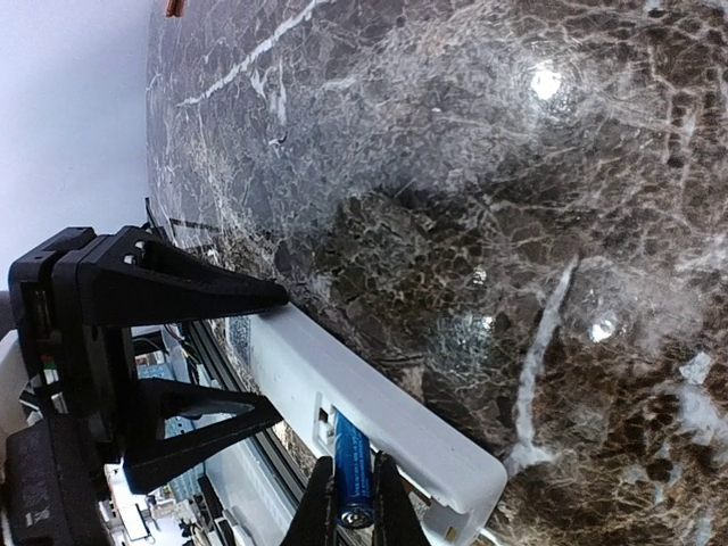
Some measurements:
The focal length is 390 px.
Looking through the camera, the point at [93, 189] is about 0.53 m away.
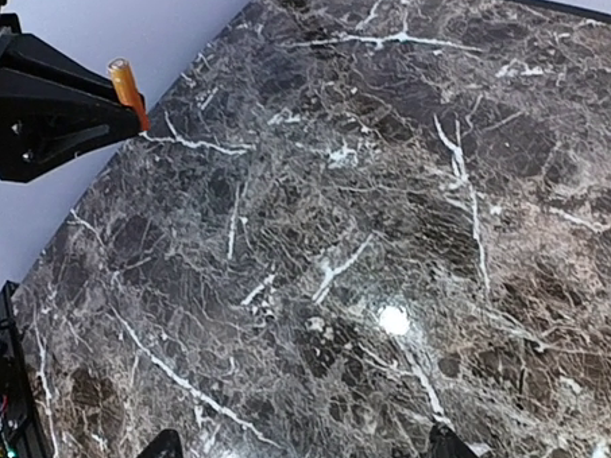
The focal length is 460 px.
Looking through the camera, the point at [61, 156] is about 0.22 m away.
